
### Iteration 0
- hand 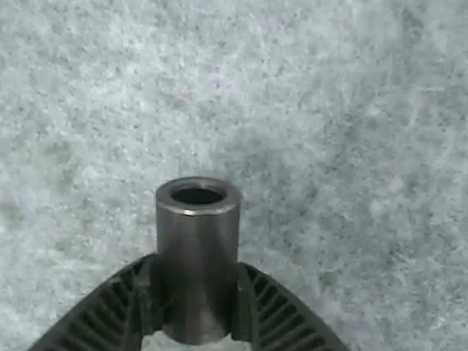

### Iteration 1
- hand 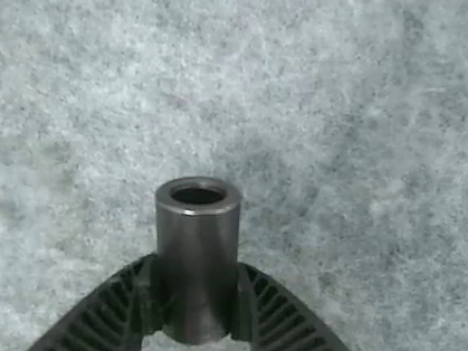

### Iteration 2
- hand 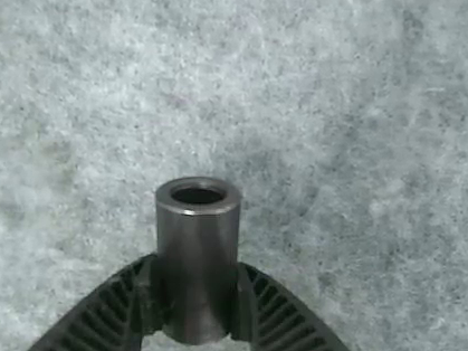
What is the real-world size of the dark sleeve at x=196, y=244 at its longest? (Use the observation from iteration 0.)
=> It comes to about 41 millimeters.
